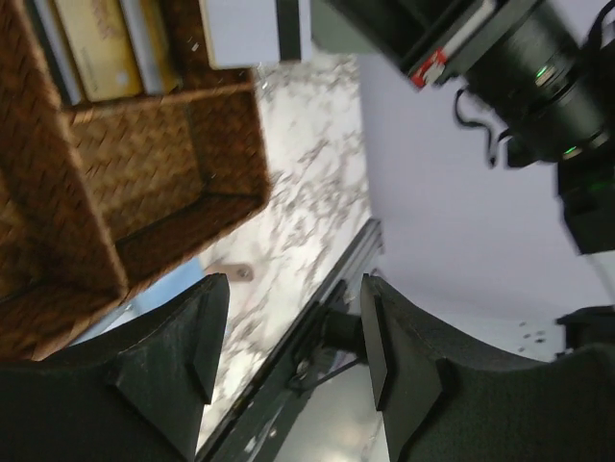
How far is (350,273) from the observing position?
2.388 ft

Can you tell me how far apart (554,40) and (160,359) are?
0.23m

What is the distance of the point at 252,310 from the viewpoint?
44.9cm

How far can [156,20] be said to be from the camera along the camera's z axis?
0.28 m

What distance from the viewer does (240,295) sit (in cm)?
42.7

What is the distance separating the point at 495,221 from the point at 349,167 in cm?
30.9

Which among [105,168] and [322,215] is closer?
[105,168]

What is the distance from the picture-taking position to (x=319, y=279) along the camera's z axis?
23.99 inches

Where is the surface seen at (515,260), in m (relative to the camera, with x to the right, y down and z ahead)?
(0.412, 0.049, 0.752)

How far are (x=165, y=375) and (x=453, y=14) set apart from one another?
0.653 feet

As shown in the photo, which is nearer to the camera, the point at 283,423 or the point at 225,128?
the point at 225,128

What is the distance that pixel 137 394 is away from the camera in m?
0.07

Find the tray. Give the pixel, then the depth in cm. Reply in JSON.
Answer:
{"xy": [125, 173], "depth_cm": 28.1}

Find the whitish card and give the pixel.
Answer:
(252, 29)

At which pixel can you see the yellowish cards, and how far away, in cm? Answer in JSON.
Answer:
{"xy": [96, 48], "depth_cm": 23.5}

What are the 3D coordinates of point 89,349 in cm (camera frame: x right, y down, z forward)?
(-4.5, 2.3, 7.6)

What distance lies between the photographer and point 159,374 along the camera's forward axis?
0.277 ft

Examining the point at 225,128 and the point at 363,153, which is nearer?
the point at 225,128

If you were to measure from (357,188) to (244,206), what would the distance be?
445 millimetres

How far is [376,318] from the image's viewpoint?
4.80 inches
